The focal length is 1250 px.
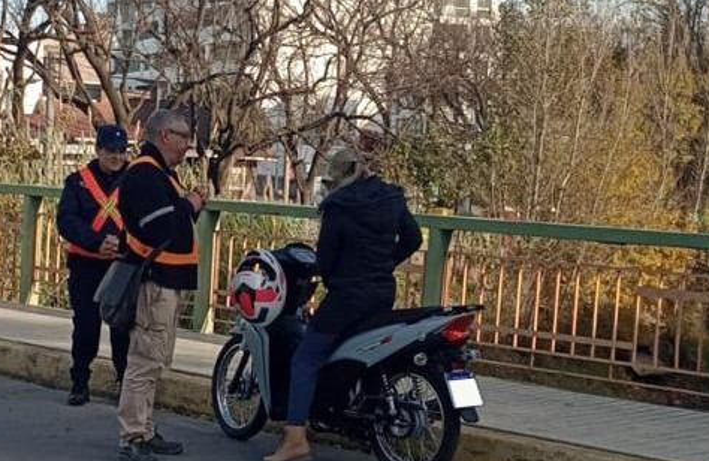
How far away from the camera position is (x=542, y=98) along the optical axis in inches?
750

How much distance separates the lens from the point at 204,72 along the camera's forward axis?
25.0m

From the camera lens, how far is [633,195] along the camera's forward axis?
1891 cm

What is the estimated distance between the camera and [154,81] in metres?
28.6

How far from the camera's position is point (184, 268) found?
6678mm

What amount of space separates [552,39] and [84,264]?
12.5 metres

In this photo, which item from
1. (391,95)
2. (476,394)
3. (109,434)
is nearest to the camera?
(476,394)

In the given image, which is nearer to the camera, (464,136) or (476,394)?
(476,394)

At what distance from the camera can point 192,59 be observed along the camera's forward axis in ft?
82.0

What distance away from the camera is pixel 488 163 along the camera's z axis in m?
19.3

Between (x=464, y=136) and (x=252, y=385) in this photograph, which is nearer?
(x=252, y=385)

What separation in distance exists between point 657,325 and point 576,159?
1074 centimetres

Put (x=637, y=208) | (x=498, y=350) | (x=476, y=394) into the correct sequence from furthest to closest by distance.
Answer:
(x=637, y=208) > (x=498, y=350) > (x=476, y=394)

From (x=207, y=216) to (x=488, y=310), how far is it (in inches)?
109

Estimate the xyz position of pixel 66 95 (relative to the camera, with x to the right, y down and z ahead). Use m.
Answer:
(-6.04, -2.84, 25.92)

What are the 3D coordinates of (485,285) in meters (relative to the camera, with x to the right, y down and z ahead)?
(0.95, 0.40, 9.13)

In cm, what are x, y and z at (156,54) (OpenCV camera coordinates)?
(-424, -376, 2654)

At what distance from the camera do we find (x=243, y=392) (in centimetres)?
748

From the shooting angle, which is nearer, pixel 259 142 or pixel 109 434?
pixel 109 434

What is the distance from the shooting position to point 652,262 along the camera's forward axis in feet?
46.4

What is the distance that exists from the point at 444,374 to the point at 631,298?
2490 mm

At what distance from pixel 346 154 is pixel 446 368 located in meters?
1.25

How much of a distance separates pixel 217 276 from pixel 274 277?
3.76m
